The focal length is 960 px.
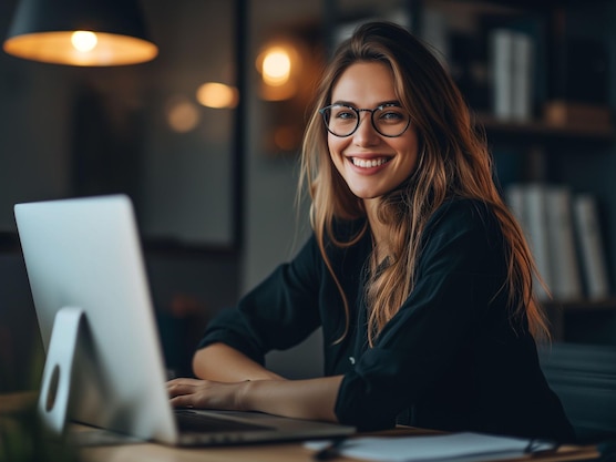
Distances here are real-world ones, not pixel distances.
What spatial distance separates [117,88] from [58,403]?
2.46 meters

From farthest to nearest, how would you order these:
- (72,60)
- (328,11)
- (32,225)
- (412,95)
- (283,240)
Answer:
(283,240) → (328,11) → (72,60) → (412,95) → (32,225)

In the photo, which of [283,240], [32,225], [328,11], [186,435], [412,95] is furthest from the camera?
[283,240]

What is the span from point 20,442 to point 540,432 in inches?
37.1

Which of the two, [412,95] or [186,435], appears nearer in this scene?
[186,435]

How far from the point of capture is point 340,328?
1.85m

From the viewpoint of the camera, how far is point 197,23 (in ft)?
12.4

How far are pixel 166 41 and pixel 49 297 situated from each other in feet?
8.20

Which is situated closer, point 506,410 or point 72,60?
point 506,410

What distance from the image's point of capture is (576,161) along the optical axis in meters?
3.47

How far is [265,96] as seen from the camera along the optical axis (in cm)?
476

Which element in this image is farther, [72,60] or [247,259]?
[247,259]

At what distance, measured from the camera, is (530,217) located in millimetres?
3202

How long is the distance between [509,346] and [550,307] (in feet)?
5.40

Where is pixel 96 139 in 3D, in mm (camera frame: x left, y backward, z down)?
(758, -3465, -330)

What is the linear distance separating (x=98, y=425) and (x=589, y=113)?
8.00 ft

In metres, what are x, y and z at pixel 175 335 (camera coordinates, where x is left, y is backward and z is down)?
(0.45, -3.30, 0.36)

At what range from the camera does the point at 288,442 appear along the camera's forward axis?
120cm

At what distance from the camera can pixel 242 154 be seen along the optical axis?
367cm

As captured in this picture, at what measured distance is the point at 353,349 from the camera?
70.8 inches

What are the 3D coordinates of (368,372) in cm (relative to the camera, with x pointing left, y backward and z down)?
(-8, -133, 20)

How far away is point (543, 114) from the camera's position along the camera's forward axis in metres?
3.32

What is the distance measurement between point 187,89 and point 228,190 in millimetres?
429
